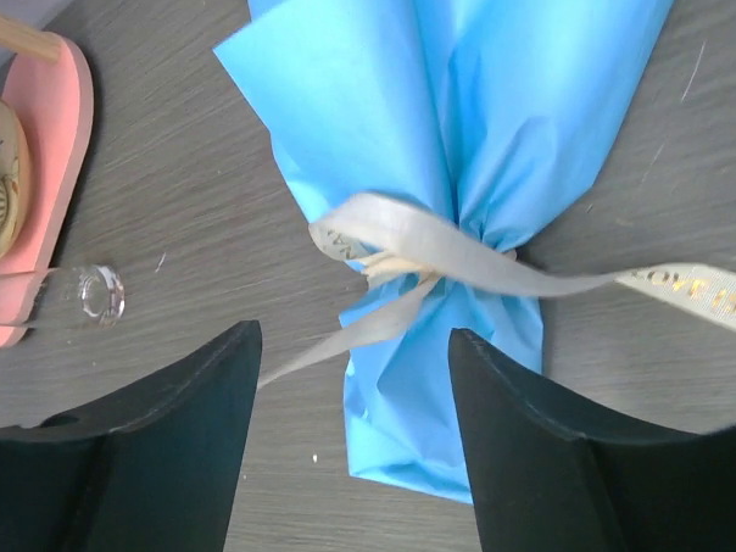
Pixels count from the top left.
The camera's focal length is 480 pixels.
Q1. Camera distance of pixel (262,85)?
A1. Around 9.5 in.

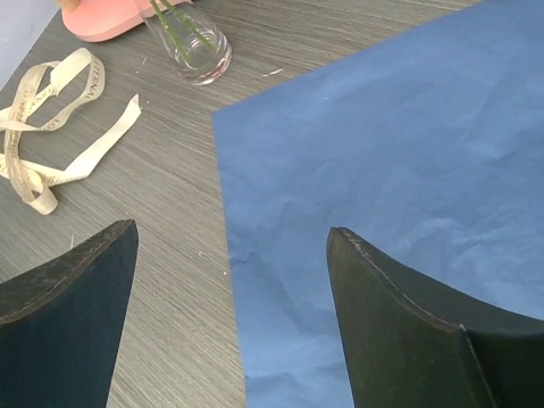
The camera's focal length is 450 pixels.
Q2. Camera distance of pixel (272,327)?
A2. Around 14.8 in.

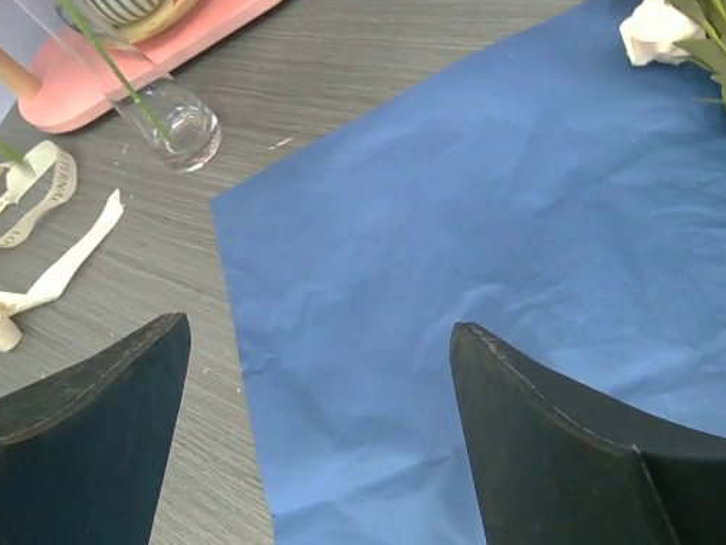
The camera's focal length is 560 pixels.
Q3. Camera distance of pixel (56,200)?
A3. Around 21.6 in.

